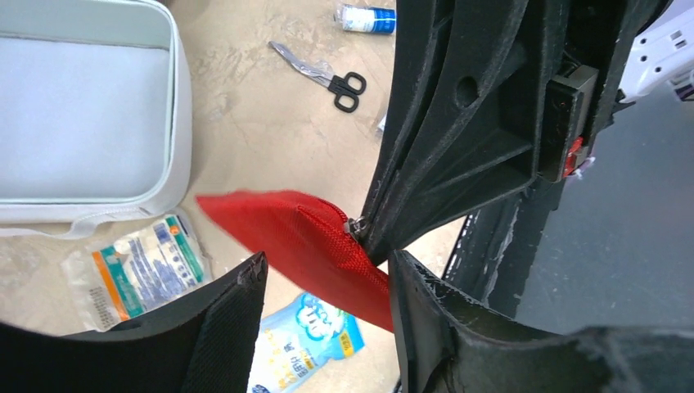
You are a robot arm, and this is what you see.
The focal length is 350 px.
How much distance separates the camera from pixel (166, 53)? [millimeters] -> About 432 millimeters.
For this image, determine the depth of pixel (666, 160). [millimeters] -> About 609 millimeters.
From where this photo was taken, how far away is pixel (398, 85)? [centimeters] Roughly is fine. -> About 13 centimeters.
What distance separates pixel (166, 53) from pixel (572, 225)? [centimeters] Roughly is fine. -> About 61 centimeters.
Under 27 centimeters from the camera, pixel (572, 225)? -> No.
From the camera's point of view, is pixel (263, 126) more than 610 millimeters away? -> No.
